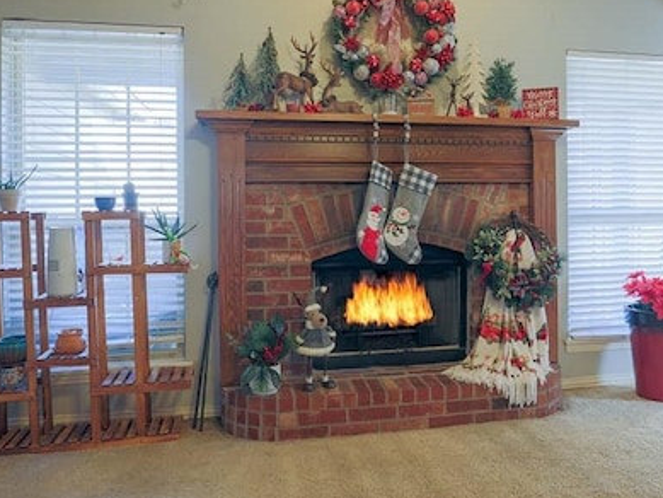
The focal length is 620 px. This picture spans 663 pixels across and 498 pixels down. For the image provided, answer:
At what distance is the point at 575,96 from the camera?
12.0ft

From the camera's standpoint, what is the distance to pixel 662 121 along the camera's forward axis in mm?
3740

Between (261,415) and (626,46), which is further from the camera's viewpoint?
(626,46)

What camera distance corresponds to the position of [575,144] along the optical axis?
3659 millimetres

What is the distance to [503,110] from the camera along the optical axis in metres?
3.35

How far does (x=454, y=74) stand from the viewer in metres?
3.48

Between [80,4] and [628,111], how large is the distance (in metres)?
3.19

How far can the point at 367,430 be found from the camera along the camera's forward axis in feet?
10.2

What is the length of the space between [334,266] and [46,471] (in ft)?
5.15

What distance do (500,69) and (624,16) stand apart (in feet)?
3.40

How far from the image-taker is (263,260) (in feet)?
10.7

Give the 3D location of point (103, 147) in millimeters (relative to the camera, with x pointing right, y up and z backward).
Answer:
(-1176, 535, -3370)

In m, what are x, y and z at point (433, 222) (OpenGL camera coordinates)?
(0.56, 0.15, -3.38)

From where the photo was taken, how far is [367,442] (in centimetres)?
298

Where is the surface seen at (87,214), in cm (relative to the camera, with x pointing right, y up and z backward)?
(-111, 17, -300)

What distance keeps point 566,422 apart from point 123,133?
274 centimetres

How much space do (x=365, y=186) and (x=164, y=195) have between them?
1071 millimetres

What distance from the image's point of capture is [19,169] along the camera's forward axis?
11.0 ft

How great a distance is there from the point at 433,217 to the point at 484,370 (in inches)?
33.7
